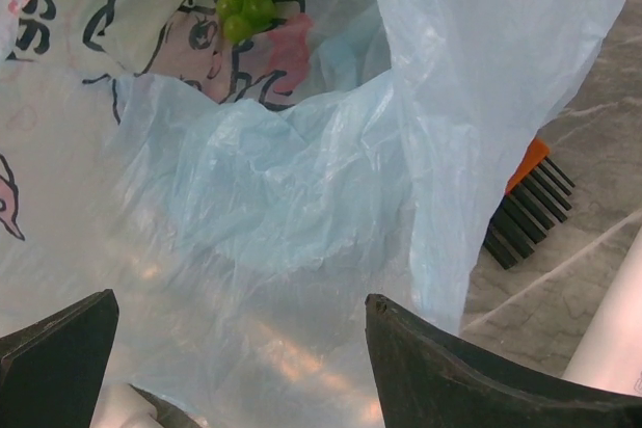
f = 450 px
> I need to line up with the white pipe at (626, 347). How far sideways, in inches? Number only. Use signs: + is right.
5.5
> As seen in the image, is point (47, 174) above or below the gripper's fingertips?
above
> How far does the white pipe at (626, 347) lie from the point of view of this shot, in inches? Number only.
6.3
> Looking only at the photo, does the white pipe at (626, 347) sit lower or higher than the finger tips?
lower
